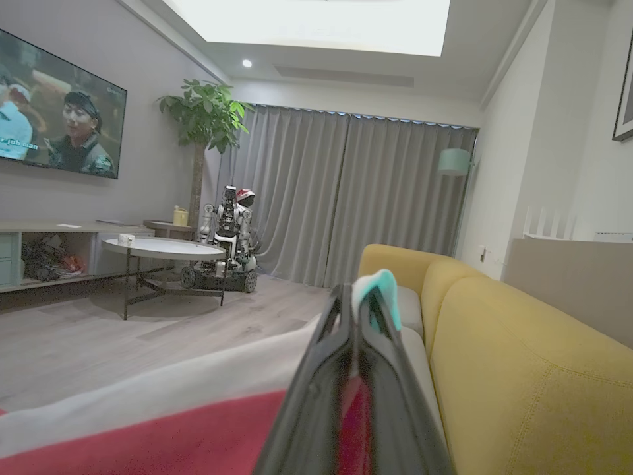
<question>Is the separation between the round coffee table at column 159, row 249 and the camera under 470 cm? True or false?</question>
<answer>True</answer>
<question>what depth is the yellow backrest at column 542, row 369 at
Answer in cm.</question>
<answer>47.6 cm</answer>
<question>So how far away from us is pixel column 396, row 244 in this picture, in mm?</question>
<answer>3137 mm</answer>
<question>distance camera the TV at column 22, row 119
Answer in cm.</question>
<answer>197.1 cm</answer>
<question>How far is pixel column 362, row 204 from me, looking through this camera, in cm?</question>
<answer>328.4 cm</answer>
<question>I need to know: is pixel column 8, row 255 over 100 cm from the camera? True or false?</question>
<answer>True</answer>
